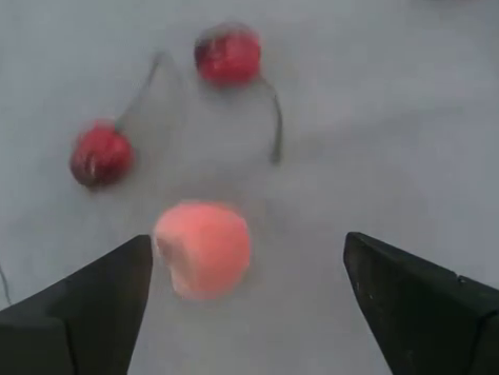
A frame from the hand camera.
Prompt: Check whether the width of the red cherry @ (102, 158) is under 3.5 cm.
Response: yes

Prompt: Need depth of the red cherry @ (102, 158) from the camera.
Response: About 11.5 cm from the camera.

